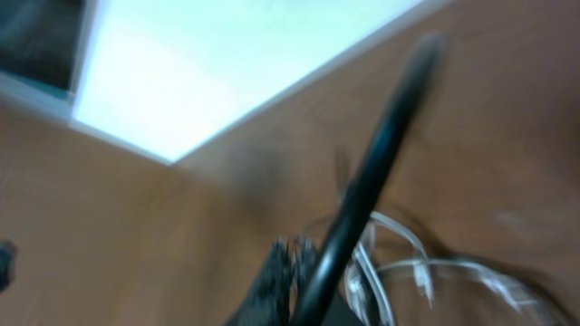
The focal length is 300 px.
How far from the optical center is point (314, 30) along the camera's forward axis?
467 millimetres

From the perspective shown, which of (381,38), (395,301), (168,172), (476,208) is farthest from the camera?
(168,172)

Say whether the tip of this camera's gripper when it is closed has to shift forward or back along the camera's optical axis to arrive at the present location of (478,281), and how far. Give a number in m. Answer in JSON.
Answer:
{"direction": "forward", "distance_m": 0.129}

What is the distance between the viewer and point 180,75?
642mm

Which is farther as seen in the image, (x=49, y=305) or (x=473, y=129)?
(x=49, y=305)

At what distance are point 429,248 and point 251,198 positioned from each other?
0.343 m

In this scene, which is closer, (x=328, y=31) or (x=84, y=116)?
(x=328, y=31)

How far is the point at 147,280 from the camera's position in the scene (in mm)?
811

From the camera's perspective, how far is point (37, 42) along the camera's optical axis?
931mm

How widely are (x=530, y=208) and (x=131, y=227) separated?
1.077 metres

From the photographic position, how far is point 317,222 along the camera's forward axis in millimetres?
387

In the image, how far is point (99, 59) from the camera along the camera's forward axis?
64.5 centimetres

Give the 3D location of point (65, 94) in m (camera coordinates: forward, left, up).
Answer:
(0.952, 0.725, 0.219)

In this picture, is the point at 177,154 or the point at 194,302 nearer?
the point at 194,302

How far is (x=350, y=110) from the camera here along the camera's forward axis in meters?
0.429

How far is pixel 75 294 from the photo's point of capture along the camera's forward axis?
2.858 feet

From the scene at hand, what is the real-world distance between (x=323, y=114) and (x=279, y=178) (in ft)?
0.428

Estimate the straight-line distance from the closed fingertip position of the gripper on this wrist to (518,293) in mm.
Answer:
203

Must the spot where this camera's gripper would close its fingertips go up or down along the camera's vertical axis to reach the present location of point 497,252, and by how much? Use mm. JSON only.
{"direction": "down", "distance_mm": 34}

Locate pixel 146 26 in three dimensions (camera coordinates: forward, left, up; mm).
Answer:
(528, 255, 244)

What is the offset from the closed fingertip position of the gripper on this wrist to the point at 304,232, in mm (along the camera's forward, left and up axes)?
(303, -24, -61)

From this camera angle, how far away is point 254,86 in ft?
2.050

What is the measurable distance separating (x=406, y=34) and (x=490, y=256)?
0.997 ft

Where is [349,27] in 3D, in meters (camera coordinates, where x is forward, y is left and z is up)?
(0.451, -0.096, 0.206)

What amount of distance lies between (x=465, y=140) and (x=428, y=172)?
44 mm

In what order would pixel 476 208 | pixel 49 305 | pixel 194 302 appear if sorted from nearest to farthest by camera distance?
pixel 476 208
pixel 194 302
pixel 49 305

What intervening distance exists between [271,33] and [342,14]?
0.397ft
